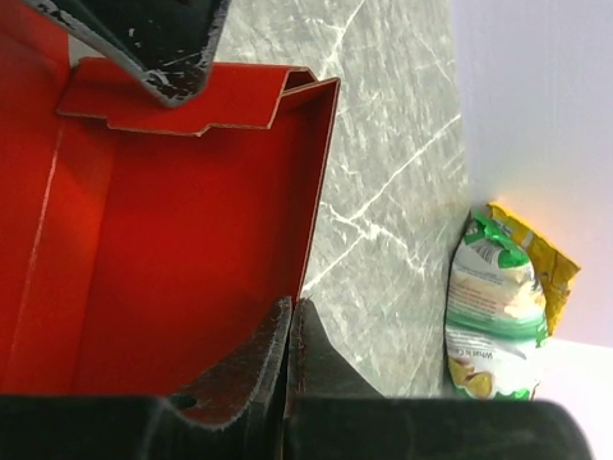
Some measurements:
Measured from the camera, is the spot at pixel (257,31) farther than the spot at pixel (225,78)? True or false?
True.
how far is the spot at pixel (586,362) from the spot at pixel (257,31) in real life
About 68.0 cm.
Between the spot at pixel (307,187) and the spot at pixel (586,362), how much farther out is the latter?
About 54.6 cm.
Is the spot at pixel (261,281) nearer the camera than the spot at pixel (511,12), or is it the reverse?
The spot at pixel (261,281).
